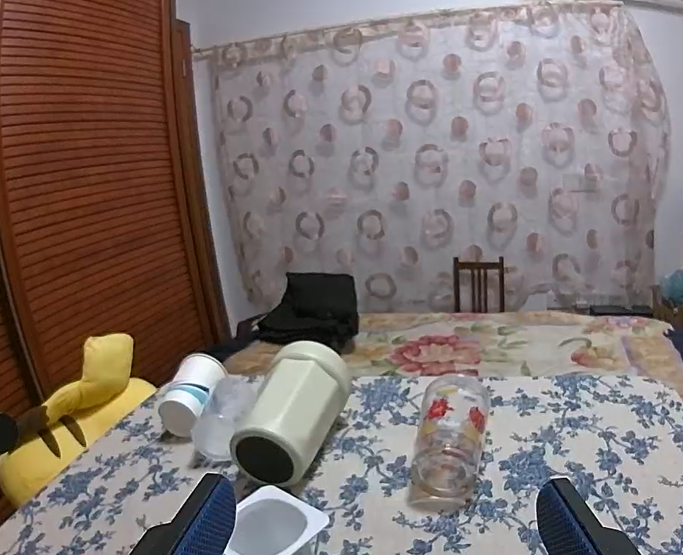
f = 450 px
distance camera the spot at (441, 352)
Maybe 1.26 m.
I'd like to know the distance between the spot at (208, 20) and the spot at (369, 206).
Roughly 1.47 m in a straight line.
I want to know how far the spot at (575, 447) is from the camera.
0.35 m or so.
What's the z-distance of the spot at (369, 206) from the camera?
Close to 2.20 m.
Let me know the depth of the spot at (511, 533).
I'd say 0.27 m.
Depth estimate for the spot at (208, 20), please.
It's 2.24 m away.
